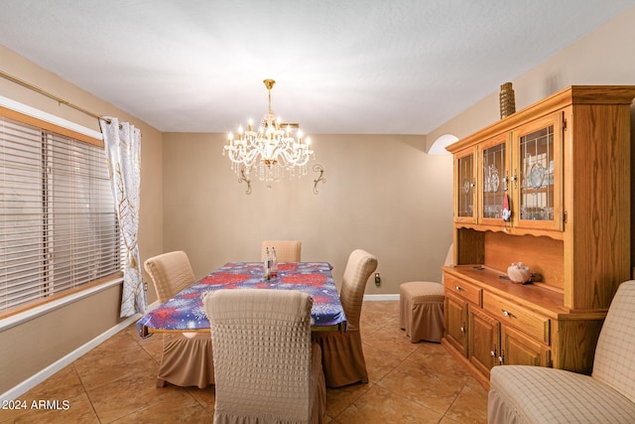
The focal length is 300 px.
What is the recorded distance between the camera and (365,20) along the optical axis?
69.7 inches

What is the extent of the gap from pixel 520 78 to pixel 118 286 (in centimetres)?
444

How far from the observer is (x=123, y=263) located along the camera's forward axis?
3.38m

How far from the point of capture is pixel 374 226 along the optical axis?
14.4 ft

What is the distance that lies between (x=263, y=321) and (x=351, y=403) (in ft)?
3.92

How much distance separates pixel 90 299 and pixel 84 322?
21cm

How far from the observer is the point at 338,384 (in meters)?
2.21

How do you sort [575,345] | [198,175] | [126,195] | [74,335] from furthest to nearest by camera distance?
[198,175] → [126,195] → [74,335] → [575,345]

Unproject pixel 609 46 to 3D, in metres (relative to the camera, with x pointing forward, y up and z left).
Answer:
(1.78, 0.99, -1.75)

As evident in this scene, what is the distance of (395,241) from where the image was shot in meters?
4.40

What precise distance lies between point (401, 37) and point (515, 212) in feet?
4.68

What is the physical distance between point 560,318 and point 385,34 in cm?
196

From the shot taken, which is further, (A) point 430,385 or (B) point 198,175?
(B) point 198,175

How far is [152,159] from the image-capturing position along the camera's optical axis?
4.03m

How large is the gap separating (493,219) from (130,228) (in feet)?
11.6

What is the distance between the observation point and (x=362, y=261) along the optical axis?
2209 mm

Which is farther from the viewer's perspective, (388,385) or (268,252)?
(268,252)

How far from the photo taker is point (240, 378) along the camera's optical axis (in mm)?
1466

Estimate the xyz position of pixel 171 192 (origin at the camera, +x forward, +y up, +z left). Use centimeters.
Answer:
(430, 29, 212)

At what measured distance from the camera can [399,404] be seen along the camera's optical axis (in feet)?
6.74

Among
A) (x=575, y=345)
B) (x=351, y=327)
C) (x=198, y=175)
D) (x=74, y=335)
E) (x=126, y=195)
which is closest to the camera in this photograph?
(x=575, y=345)

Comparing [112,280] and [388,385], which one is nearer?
[388,385]

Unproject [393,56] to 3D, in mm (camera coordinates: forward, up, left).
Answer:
(2178, 1141, -556)
